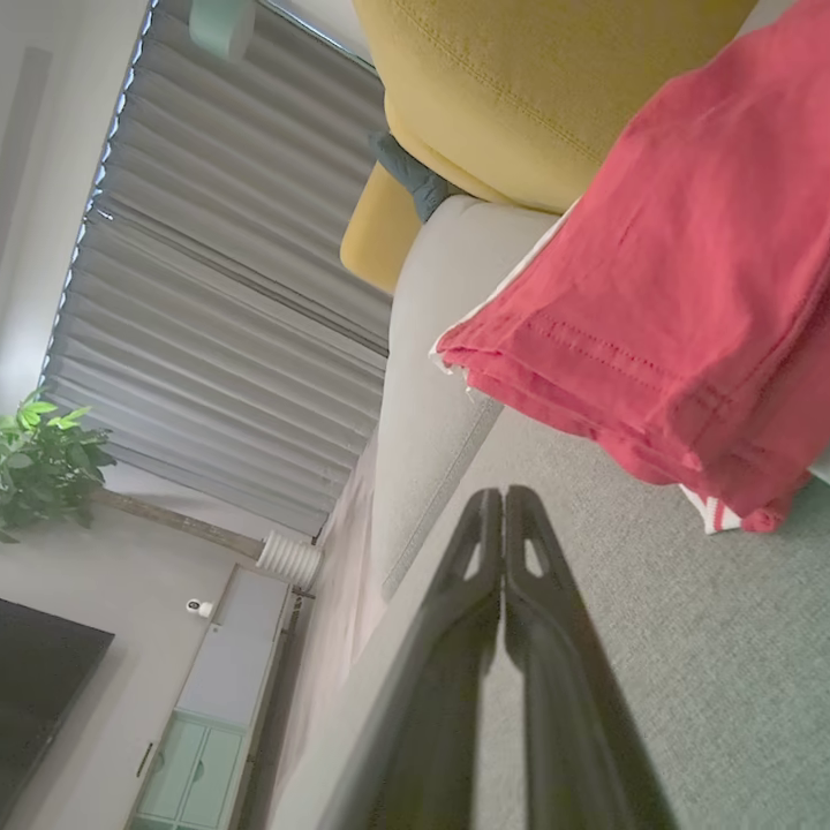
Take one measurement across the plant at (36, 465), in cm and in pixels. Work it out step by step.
Real size ≈ 66.4 cm
Edge pixels: (22, 402), (48, 519)
Size in the image = sqrt((48 - 22)^2 + (519 - 402)^2) = 120 px
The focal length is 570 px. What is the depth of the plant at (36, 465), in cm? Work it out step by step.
Distance from the camera = focal length * real size / size in the image = 570 * 66.4 / 120 = 315.4 cm
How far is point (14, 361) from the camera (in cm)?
354.1
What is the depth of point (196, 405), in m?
3.859
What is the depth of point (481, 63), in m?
0.471
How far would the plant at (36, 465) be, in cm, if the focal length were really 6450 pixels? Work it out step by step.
Distance from the camera = focal length * real size / size in the image = 6450 * 66.4 / 120 = 3569.0 cm
